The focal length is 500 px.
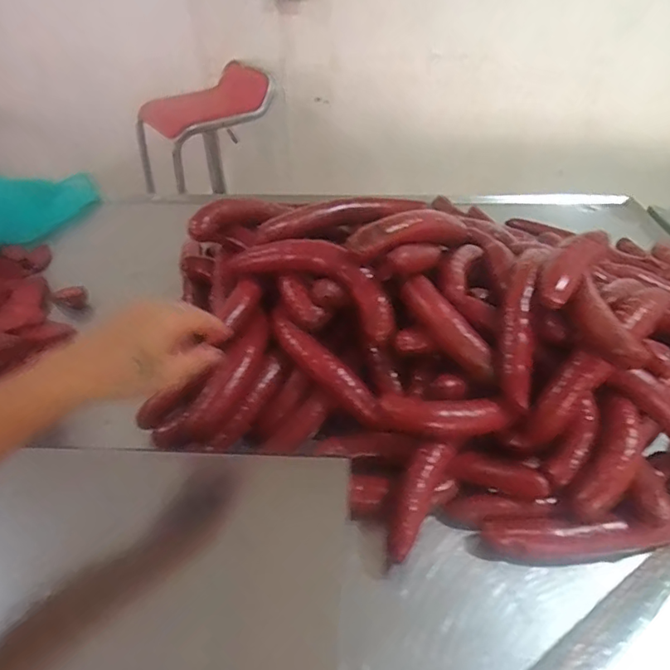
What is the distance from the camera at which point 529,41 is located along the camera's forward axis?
2.039m

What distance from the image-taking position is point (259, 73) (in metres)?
1.915

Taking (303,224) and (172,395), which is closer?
(172,395)

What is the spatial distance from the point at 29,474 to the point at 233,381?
8.66 inches

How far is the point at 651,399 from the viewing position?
0.532 m

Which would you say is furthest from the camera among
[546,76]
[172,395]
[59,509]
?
[546,76]

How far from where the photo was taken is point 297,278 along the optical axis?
2.093ft

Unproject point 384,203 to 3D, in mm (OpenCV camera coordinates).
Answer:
(73, -195, 741)

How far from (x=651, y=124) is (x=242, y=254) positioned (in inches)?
90.50

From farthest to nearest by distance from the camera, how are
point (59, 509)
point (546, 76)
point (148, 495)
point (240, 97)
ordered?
1. point (546, 76)
2. point (240, 97)
3. point (148, 495)
4. point (59, 509)

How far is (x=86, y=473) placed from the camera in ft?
1.551

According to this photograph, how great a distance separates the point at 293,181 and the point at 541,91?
3.747 ft

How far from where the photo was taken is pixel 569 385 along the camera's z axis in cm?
52.1

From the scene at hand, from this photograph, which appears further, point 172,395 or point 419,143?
point 419,143

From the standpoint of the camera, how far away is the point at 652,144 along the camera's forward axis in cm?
222.9

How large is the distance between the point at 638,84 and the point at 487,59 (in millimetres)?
653

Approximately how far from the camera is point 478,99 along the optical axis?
7.090 feet

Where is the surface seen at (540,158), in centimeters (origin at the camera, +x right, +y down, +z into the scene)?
(94.5, -81.1, 230.3)

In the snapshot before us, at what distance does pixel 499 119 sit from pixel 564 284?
1954 mm

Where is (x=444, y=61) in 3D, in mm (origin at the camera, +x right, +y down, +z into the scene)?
(456, -1141, 2091)

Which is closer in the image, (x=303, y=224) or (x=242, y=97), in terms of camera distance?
(x=303, y=224)

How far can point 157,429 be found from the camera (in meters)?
0.610

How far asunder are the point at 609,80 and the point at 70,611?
8.289 ft
